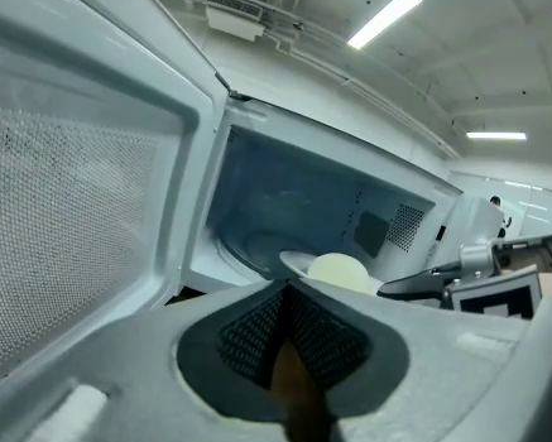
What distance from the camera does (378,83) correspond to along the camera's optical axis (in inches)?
104.51

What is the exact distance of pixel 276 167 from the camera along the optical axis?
449mm

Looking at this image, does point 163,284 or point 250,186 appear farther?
point 250,186

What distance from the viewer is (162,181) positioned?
0.136 meters

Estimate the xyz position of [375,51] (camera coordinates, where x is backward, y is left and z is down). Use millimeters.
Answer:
(-2255, -1738, -2923)

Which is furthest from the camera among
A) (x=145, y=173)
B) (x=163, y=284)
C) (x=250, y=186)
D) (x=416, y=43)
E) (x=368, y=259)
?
(x=416, y=43)

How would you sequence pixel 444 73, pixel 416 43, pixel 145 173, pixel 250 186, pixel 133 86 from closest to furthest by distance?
pixel 133 86, pixel 145 173, pixel 250 186, pixel 416 43, pixel 444 73

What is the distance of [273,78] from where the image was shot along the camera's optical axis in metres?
2.747

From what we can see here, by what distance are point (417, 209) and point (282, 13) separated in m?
3.264

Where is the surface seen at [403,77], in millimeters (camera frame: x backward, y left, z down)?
(-2511, -2423, -2643)

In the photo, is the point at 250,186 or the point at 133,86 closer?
the point at 133,86

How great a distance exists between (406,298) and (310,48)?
369.1cm

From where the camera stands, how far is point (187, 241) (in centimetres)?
20.6

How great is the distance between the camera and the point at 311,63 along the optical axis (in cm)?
253.8

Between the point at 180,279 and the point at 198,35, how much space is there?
4.129 meters

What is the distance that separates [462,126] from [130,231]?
5.557 m

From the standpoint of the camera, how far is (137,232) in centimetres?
13.1

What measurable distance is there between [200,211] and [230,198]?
0.226 metres

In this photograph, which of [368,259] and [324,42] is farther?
[324,42]

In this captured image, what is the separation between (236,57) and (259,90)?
0.750 metres

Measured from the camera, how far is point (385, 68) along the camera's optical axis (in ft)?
8.046

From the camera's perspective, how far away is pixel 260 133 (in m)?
0.183

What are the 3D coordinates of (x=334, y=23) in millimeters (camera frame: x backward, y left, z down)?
(-1921, -872, -3048)
